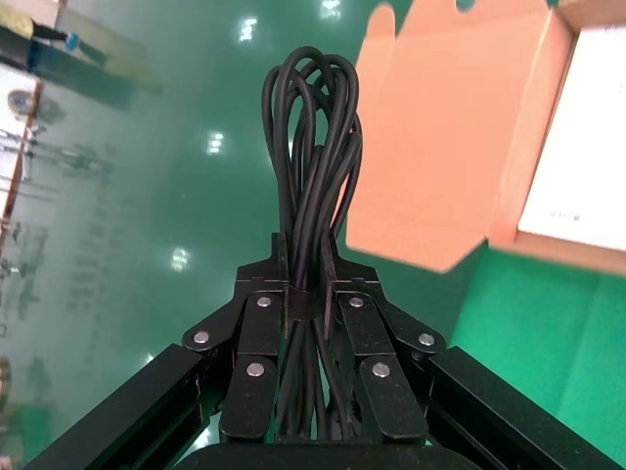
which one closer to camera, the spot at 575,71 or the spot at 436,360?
spot at 436,360

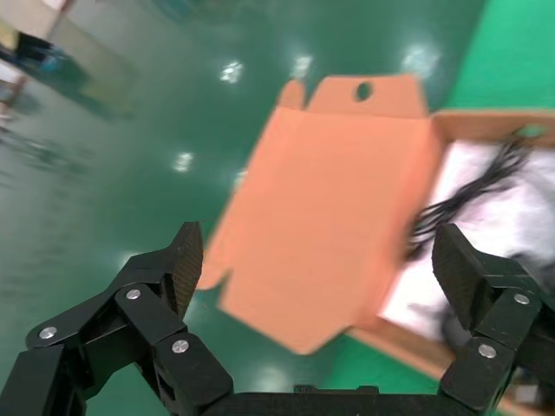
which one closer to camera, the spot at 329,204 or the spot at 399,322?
spot at 399,322

